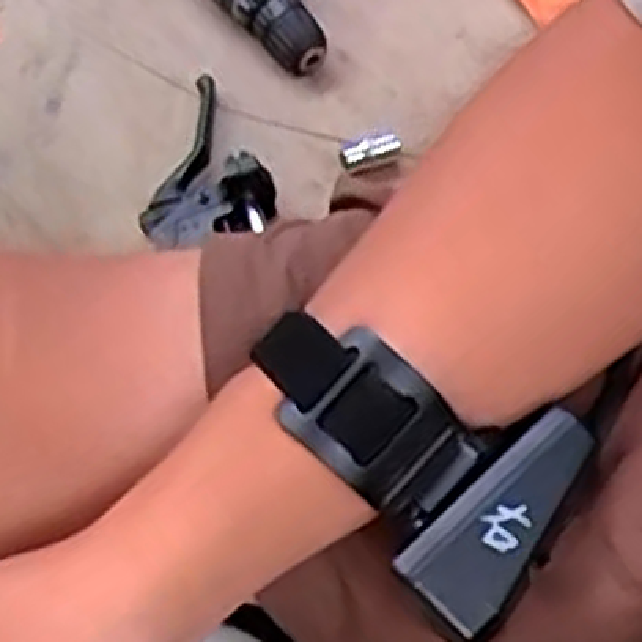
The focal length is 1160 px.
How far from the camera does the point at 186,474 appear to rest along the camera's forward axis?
1.020 ft

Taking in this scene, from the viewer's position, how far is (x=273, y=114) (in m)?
0.84

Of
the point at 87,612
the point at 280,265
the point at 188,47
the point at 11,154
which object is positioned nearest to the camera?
the point at 87,612

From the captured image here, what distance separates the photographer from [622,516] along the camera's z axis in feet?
1.09

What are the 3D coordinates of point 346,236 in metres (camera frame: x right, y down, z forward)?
(0.008, -0.028, 0.395)

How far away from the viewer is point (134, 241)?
796 millimetres

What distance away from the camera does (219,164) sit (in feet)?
2.61

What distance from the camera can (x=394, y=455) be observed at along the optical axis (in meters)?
0.31

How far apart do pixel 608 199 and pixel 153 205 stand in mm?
485

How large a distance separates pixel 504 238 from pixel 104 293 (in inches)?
5.53

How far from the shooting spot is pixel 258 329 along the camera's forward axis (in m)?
0.37

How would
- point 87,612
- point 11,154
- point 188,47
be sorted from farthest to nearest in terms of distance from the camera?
point 188,47 > point 11,154 > point 87,612

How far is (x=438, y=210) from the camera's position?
0.33 meters

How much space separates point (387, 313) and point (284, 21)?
1.862 feet

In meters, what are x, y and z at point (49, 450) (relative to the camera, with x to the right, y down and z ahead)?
(-0.088, 0.042, 0.366)

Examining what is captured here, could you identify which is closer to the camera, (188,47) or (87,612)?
(87,612)

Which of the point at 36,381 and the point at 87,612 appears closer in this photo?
the point at 87,612

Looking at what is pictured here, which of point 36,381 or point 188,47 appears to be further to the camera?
point 188,47

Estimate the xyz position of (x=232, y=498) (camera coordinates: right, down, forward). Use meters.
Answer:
(-0.024, 0.048, 0.307)

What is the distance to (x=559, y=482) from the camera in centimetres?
32.0

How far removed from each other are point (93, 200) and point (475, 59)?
311 mm

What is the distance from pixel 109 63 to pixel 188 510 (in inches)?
24.57

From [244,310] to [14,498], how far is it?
9.7 centimetres
